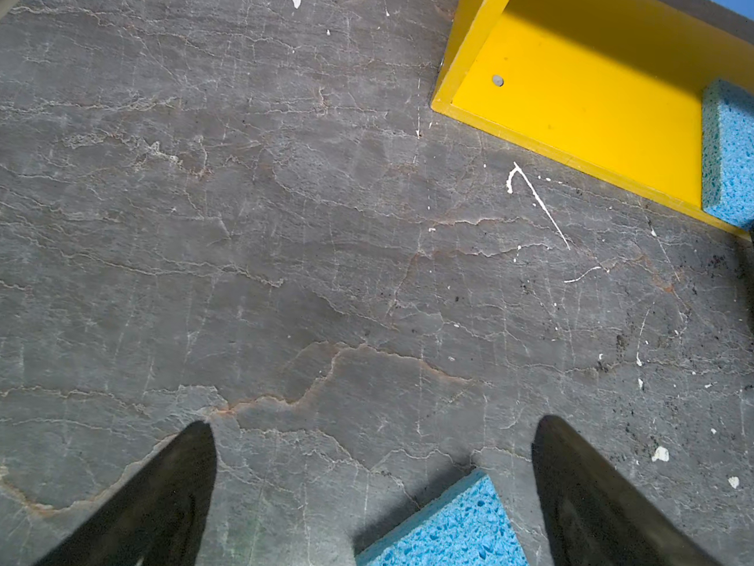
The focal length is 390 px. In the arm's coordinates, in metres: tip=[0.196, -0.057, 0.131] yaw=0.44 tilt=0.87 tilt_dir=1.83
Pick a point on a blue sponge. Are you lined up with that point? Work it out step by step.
Blue sponge: pixel (749, 145)
Going straight down, the gripper lands at: (323, 421)
Error right in the image: about 0.326 m
Error up in the image: about 0.178 m
Image right, in the arm's axes = (cos(yaw), sin(yaw)) = (cos(0.44), sin(0.44)) = (0.905, 0.426)
Image up, in the arm's axes = (-sin(yaw), cos(yaw)) = (-0.426, 0.905)
Move = error right * image right + error up * image up = 0.326 * (0.905, 0.426) + 0.178 * (-0.426, 0.905) = (0.219, 0.300) m
Target = tip + move = (0.196, -0.057) + (0.219, 0.300) = (0.415, 0.243) m
Length of the move = sqrt(0.219^2 + 0.300^2) = 0.371 m
Lined up (within 0.02 m)? 0.371 >= 0.02, so no
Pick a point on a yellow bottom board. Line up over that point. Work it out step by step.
Yellow bottom board: pixel (606, 63)
Going straight down, the gripper lands at: (323, 421)
Error right in the image: about 0.221 m
Error up in the image: about 0.247 m
Image right, in the arm's axes = (cos(yaw), sin(yaw)) = (cos(0.44), sin(0.44)) = (0.905, 0.426)
Image up, in the arm's axes = (-sin(yaw), cos(yaw)) = (-0.426, 0.905)
Move = error right * image right + error up * image up = 0.221 * (0.905, 0.426) + 0.247 * (-0.426, 0.905) = (0.095, 0.318) m
Target = tip + move = (0.196, -0.057) + (0.095, 0.318) = (0.291, 0.261) m
Length of the move = sqrt(0.095^2 + 0.318^2) = 0.332 m
Lined up already (within 0.02 m)? 0.332 >= 0.02, so no
